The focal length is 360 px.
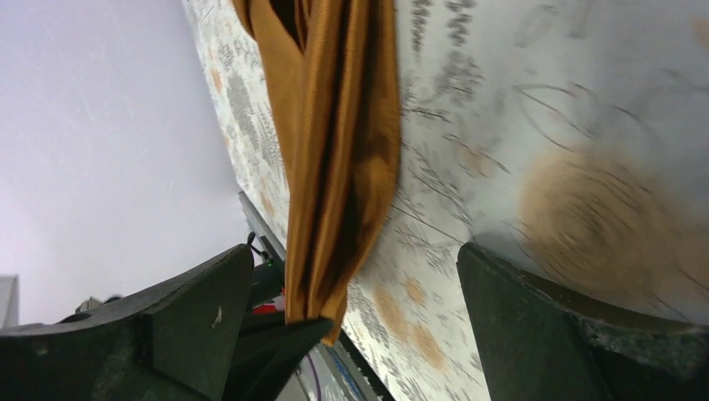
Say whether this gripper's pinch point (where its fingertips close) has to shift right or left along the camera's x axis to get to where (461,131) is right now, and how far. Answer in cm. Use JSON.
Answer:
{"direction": "right", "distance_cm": 3.8}

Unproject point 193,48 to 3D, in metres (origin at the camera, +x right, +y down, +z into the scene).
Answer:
(-0.319, -0.304, 0.695)

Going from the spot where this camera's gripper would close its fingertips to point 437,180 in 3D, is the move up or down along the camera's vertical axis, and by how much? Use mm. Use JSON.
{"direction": "up", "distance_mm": 29}

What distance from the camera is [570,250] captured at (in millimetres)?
106

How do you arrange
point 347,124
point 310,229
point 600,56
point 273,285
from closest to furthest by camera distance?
point 600,56 < point 347,124 < point 310,229 < point 273,285

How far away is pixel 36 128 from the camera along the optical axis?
62.4 centimetres

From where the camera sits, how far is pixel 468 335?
6.74 inches

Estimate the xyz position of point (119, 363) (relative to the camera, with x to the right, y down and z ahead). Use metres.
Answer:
(-0.044, 0.029, 0.066)

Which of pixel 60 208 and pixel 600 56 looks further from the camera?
pixel 60 208

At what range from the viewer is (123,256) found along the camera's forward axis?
76.8 cm

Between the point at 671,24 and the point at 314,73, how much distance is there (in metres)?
0.13

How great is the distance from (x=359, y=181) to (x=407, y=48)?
77mm

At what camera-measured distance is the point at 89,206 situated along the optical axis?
705mm

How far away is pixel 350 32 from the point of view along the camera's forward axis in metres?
0.15

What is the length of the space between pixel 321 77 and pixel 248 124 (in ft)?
1.07

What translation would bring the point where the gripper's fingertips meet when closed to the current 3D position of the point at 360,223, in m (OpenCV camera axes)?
(0.002, -0.008, 0.058)

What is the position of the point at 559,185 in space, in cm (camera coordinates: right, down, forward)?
(5.7, -0.5, 10.2)

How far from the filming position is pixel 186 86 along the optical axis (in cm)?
71.2

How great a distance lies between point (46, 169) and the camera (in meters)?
0.65

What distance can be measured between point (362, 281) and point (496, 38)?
210 millimetres

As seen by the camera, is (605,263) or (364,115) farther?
(364,115)

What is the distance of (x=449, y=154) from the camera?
0.460 feet

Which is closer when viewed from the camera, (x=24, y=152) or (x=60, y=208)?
(x=24, y=152)

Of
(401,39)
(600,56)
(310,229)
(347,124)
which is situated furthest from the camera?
(310,229)

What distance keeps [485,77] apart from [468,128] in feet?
0.06

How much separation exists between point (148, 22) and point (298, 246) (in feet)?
2.18

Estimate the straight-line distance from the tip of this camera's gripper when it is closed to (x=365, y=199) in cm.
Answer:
5.4
